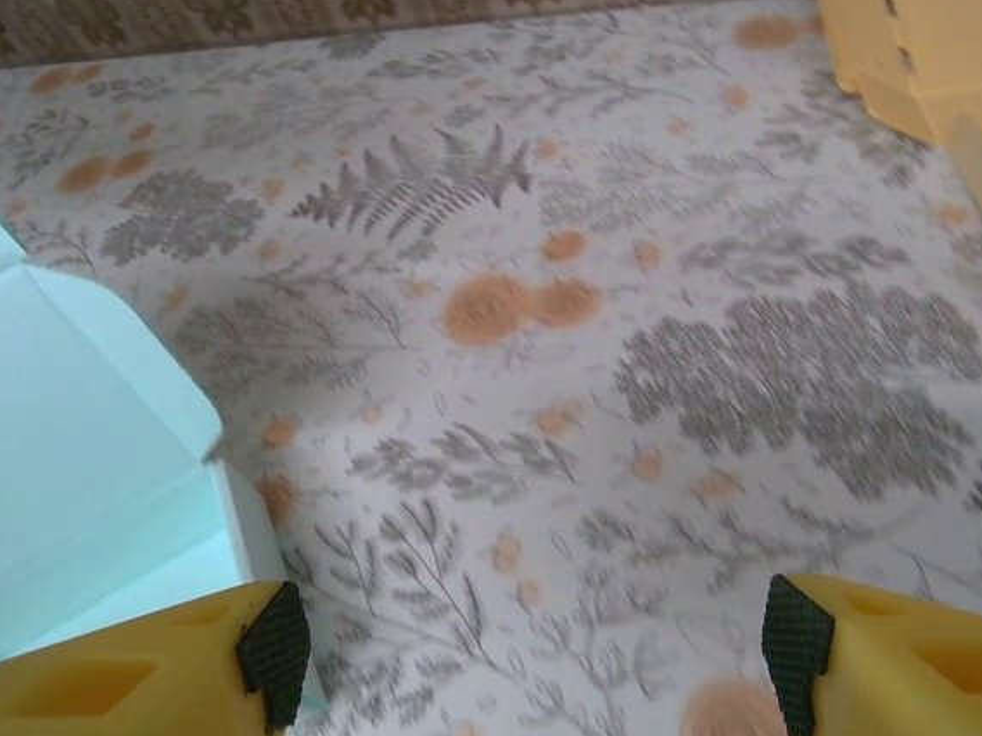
gripper has to go right for the box seen at (75, 456)?

no

Robot, how far forward along the gripper's pointing direction is the box seen at (75, 456) from your fingertips?

151 millimetres

